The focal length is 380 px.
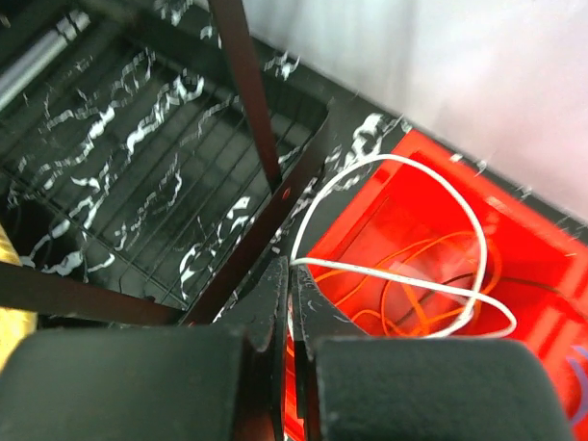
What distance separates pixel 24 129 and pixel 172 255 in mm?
170

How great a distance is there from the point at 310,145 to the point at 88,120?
0.662 feet

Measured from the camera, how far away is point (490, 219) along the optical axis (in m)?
0.215

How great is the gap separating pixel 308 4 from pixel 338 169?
0.118m

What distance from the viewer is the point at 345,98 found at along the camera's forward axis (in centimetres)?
31.1

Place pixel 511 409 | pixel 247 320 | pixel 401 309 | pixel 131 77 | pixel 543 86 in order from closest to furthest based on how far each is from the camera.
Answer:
pixel 511 409
pixel 247 320
pixel 543 86
pixel 401 309
pixel 131 77

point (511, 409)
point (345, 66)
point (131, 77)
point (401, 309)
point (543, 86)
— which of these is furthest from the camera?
point (131, 77)

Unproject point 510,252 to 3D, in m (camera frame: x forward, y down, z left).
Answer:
(0.224, 0.020, -0.131)

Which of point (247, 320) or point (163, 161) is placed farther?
point (163, 161)

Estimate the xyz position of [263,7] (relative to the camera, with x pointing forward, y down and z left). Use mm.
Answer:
(293, -167, 24)

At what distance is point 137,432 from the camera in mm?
29

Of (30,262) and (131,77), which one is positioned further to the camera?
(131,77)

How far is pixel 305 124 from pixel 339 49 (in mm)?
64

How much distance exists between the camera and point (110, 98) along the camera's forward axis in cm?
31.7

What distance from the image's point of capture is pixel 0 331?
210 millimetres

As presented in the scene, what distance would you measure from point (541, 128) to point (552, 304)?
4.36 inches

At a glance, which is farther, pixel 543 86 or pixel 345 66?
pixel 345 66

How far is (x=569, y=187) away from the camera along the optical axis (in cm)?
25.7

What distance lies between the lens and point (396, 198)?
10.65 inches

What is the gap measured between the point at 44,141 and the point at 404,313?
31.3 cm

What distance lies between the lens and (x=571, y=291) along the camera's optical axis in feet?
0.615

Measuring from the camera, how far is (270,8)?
11.38 inches

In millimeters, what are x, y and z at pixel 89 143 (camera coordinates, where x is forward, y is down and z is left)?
(305, -62, 166)
